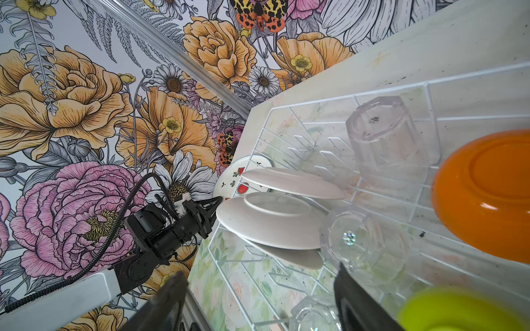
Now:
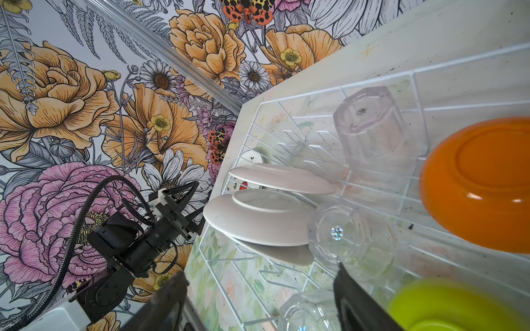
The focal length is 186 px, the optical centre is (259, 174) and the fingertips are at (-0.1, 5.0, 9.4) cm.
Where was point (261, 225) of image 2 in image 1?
[272, 228]
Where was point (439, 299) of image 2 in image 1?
[449, 306]
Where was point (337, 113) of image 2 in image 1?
[350, 121]
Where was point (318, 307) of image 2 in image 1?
[330, 310]
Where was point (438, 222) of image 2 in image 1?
[450, 230]
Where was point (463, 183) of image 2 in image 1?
[477, 193]
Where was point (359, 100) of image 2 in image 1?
[372, 109]
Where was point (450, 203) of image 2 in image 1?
[463, 212]
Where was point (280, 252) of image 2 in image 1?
[290, 255]
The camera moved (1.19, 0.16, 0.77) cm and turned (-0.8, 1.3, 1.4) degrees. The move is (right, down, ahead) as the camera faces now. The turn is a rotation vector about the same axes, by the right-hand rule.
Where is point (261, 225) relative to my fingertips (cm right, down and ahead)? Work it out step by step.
In image 1: (272, 228)
Lens distortion: small
With the camera's turn undone = (272, 228) rotated by (0.8, -1.3, -1.4) degrees = (269, 225)
Disparity in x = 269 − 261 = 8 px, too small to triangulate
Depth ≈ 22.2 cm
Right of the camera ≈ 0.2 cm
Down from the camera ≈ 5.6 cm
Offset = (right, down, depth) − fingertips = (0.2, 5.6, 22.2) − (-0.1, 5.0, 9.4) = (0.3, 0.6, 12.8) cm
Would closing now pinch that exact spot? no
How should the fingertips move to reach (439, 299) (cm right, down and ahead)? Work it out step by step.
In image 1: (449, 306)
Lens distortion: small
With the camera's turn undone = (449, 306) rotated by (0.8, -1.3, -1.4) degrees = (442, 295)
Disparity in y = 295 − 299 = -4 px, too small to triangulate
Depth ≈ 15.4 cm
Right of the camera ≈ 15.0 cm
Down from the camera ≈ 9.6 cm
Offset = (right, down, depth) − fingertips = (15.0, 9.6, 15.4) − (-0.1, 5.0, 9.4) = (15.1, 4.6, 6.0) cm
Would closing now pinch that exact spot? no
